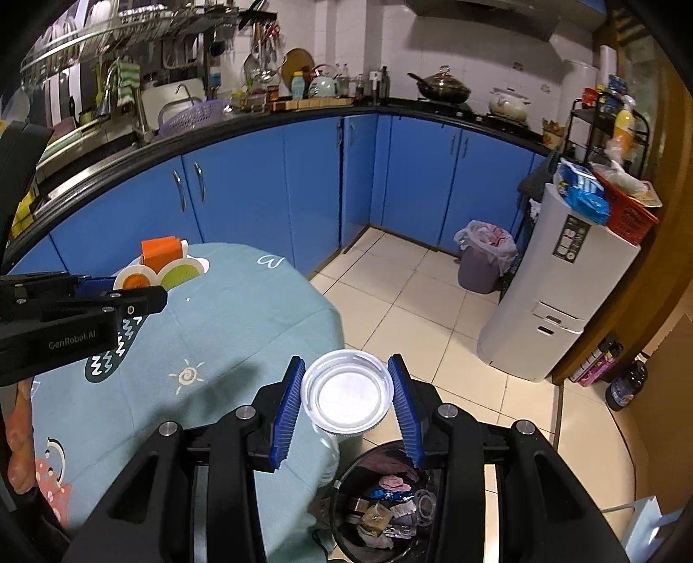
How much farther off is the black trash bin at pixel (347, 498) than the white plastic lid at pixel (347, 392)?
(A) 0.315 metres (B) 0.062 metres (C) 0.106 metres (D) 0.183 metres
Answer: A
between the spot at (529, 141) and the spot at (507, 280) which is further from camera
(A) the spot at (507, 280) (B) the spot at (529, 141)
Answer: A
Is the spot at (408, 108) more than 3 metres from where the picture was taken?
(A) Yes (B) No
Answer: B
Distance of the spot at (334, 369) from the lens?
(A) 0.061 metres (B) 0.218 metres (C) 0.116 metres
Answer: C
Not the pixel distance, the real one: how far is the black trash bin at pixel (347, 498) from the white plastic lid at pixel (347, 392)?
(A) 0.231 metres (B) 0.336 metres (C) 0.489 metres
Answer: C
Estimate the distance from the camera to the spot at (373, 330).
(A) 0.698 metres (B) 1.679 metres (C) 0.450 metres (D) 1.082 metres
Answer: D
Say the depth of the spot at (371, 85).
(A) 1.306 metres (B) 2.337 metres
Answer: A
